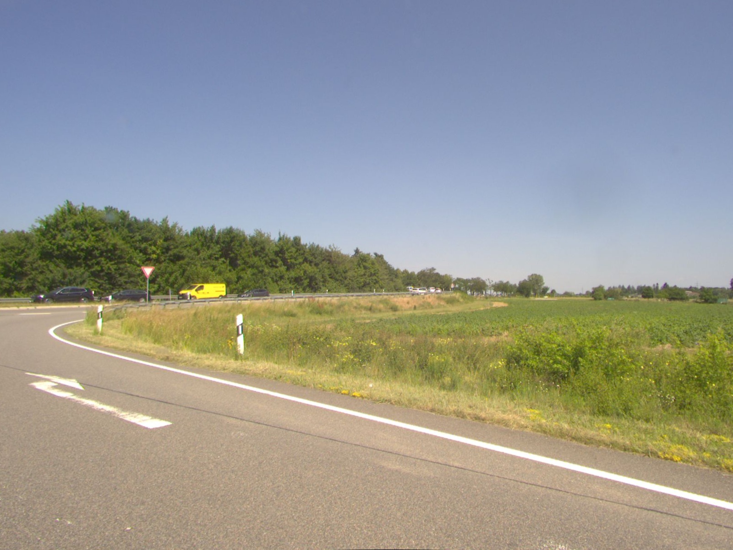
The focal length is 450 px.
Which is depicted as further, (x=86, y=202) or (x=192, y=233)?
(x=192, y=233)

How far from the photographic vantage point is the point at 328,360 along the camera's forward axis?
10.9 m

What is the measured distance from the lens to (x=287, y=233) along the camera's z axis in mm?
75361

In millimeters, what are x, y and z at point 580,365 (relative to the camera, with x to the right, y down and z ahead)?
(3827, 1553, 7834)

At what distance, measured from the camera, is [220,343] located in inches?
513

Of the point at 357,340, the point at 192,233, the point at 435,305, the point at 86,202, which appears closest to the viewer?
the point at 357,340

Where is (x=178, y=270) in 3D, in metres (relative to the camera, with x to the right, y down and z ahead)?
(-22.95, -0.52, 56.36)

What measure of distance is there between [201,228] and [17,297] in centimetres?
2583

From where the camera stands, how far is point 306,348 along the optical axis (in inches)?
522

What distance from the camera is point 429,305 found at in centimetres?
7812

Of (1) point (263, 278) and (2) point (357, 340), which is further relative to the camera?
(1) point (263, 278)

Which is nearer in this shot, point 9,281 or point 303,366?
point 303,366

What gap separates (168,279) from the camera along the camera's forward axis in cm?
5511

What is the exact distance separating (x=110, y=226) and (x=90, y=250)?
493cm

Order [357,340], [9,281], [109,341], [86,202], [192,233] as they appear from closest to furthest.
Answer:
[357,340] < [109,341] < [9,281] < [86,202] < [192,233]

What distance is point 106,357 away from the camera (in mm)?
10726

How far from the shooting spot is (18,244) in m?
47.5

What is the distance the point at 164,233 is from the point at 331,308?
2353 cm

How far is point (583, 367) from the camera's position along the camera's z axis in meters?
7.95

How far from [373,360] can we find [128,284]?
48.7 metres

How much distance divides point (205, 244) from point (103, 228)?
14.8 meters

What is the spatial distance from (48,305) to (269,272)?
3583cm

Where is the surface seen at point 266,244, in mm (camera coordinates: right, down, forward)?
(-15448, -4472, 70897)
